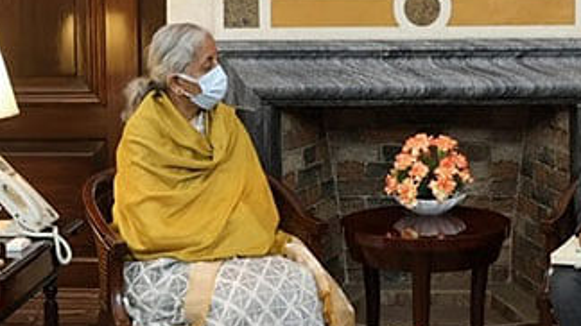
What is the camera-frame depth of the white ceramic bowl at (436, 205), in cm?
464.5
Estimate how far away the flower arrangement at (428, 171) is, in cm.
467.6
